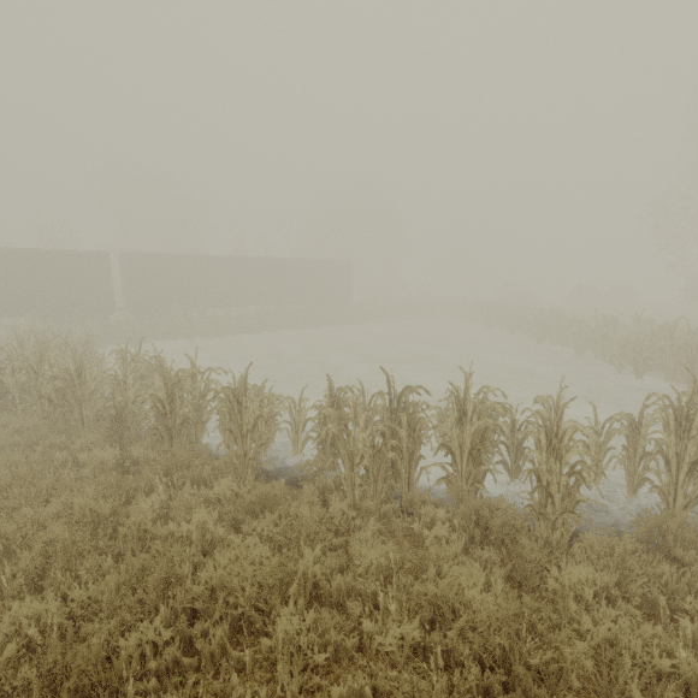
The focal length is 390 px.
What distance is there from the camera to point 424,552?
4270 millimetres

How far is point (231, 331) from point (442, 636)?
82.1 feet

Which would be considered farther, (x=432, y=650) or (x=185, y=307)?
(x=185, y=307)

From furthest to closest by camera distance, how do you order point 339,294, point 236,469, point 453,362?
point 339,294 → point 453,362 → point 236,469

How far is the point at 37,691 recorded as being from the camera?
8.79 feet

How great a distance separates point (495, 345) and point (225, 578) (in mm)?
20358

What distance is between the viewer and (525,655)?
3031 millimetres

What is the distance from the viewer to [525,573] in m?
4.13

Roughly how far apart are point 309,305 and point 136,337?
46.4ft

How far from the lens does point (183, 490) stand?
226 inches

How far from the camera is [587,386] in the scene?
42.4 ft

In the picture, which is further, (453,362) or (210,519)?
(453,362)

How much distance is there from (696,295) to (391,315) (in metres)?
23.3

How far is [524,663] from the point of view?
3.16 meters

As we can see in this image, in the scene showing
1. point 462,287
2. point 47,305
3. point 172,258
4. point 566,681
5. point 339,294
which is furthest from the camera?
point 462,287

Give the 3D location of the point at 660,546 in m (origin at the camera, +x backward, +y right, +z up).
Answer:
(-4.41, 3.55, -2.26)

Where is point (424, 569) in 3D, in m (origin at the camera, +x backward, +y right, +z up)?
(-4.21, 0.82, -2.42)

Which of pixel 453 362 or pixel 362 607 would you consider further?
pixel 453 362

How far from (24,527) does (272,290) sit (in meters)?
27.6

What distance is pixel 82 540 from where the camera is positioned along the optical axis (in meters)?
4.27

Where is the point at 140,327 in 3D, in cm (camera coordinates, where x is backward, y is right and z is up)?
(-2261, -1235, 126)
